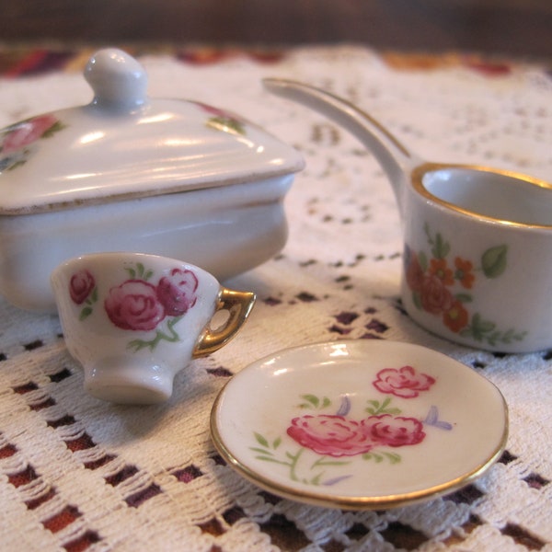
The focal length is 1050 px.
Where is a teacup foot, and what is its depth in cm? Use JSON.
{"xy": [129, 382], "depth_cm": 16.6}
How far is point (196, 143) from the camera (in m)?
0.20
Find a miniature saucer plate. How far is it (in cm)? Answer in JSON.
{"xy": [360, 423], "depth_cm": 16.6}
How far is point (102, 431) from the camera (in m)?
0.17
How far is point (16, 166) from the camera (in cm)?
18.5
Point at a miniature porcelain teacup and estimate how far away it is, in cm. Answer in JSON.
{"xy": [142, 320], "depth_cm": 16.7}
